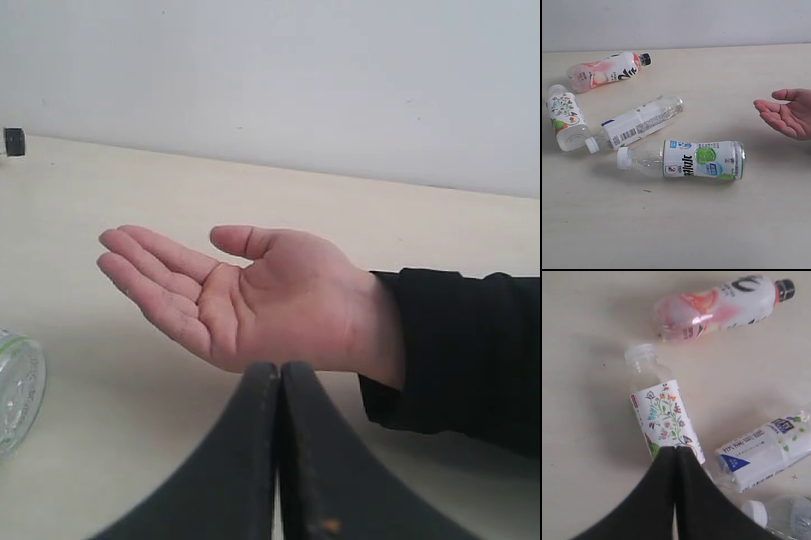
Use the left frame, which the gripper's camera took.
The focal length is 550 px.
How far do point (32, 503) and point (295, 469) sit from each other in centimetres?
26.8

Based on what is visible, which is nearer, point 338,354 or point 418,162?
point 338,354

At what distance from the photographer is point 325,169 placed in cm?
70.4

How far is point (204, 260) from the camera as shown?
0.317m

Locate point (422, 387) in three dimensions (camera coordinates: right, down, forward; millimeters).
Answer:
(72, 55, 264)

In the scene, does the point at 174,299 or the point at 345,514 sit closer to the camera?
the point at 345,514

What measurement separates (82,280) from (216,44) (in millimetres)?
331

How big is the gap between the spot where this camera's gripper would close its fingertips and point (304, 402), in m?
0.025

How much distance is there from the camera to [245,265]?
1.612ft

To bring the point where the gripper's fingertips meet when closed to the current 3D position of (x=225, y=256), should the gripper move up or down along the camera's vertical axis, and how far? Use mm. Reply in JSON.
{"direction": "up", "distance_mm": 41}

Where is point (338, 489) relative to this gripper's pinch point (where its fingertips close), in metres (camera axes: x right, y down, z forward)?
(0.006, -0.001, -0.049)

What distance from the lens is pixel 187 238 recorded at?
1.758 feet

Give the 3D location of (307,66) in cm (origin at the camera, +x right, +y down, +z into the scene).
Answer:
(4.4, -23.5, 63.4)

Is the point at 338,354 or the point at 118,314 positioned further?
the point at 118,314

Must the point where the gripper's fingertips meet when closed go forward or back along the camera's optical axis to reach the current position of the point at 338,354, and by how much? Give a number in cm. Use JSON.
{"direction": "forward", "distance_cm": 15.1}

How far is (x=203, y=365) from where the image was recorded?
394 millimetres

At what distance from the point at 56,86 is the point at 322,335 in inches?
22.75

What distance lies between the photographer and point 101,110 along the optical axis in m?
0.704

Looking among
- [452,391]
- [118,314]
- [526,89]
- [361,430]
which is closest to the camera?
[452,391]

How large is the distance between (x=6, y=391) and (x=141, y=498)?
9.1 centimetres

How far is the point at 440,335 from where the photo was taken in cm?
26.3

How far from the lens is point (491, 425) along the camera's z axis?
274 mm

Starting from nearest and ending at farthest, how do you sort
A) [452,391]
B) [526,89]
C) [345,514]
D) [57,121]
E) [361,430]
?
[345,514] → [452,391] → [361,430] → [526,89] → [57,121]

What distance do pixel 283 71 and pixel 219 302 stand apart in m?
0.430

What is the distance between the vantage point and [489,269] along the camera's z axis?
20.72 inches

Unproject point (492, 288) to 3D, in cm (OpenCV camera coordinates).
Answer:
(11.0, 0.9, 27.4)

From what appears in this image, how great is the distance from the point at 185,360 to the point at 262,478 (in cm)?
32.9
